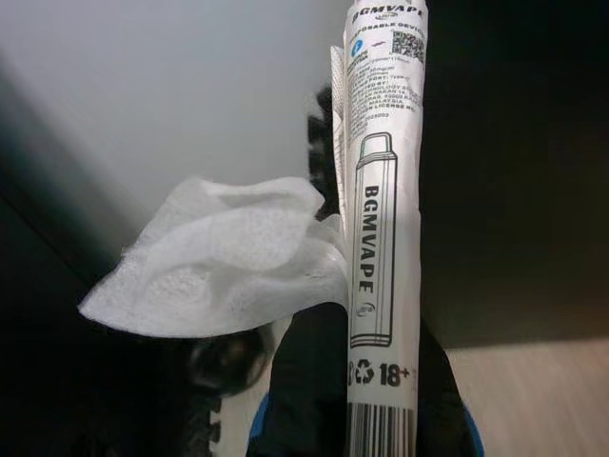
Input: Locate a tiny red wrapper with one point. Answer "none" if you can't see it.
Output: none
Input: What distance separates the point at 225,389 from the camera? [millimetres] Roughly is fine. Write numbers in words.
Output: seven hundred fifty-four millimetres
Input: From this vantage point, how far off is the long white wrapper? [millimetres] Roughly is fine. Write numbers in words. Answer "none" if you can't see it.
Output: seventy-three millimetres
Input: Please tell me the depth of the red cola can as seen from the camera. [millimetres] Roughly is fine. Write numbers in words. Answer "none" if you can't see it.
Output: none
